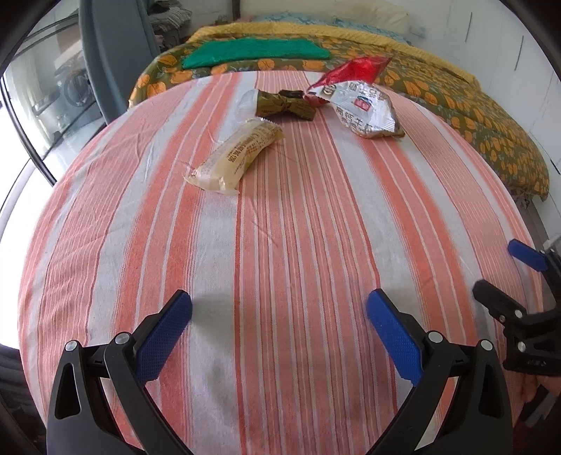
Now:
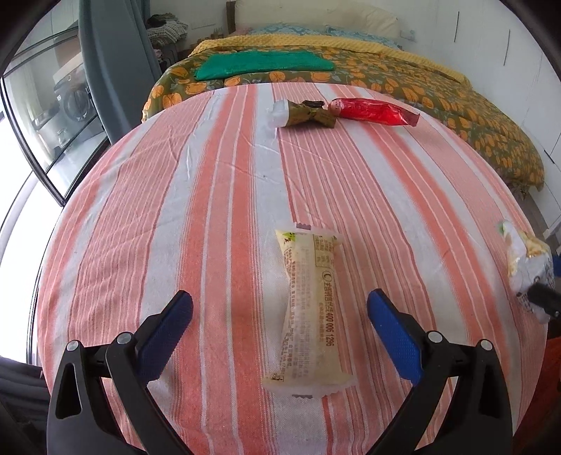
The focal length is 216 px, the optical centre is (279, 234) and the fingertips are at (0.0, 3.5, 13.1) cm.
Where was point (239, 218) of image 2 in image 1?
[181, 229]
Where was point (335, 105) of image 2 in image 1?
[311, 94]
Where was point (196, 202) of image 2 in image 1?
[145, 207]
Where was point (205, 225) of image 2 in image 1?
[148, 234]
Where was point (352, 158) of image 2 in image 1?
[325, 157]
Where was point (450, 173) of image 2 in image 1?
[447, 180]
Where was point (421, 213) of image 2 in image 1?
[401, 229]
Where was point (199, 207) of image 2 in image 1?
[147, 213]
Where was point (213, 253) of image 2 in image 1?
[150, 266]
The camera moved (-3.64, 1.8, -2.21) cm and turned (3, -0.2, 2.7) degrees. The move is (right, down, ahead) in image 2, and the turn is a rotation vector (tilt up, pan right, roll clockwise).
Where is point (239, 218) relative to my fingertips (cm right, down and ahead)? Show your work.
Same point in image 1: (181, 229)
Lens distortion: too large to triangulate
Estimated depth ≈ 15.7 cm
Right of the camera = (x − centre x) × depth / focal length = (239 − 279) × 15.7 / 216 = -2.9 cm
Down from the camera = (y − centre y) × depth / focal length = (218 − 234) × 15.7 / 216 = -1.2 cm
Offset = (right, down, depth) − fingertips = (-2.9, -1.2, 15.7) − (0.0, 3.5, 13.1) = (-2.9, -4.7, 2.6) cm
Would closing now pinch that exact spot? no
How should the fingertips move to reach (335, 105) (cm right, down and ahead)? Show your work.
Same point in image 1: (311, 94)
Lens distortion: too large to triangulate
Estimated depth ≈ 24.5 cm
Right of the camera ≈ 7.5 cm
Down from the camera ≈ -17.4 cm
Offset = (right, down, depth) − fingertips = (7.5, -17.4, 24.5) − (0.0, 3.5, 13.1) = (7.5, -20.9, 11.4) cm
Would closing now pinch that exact spot? no
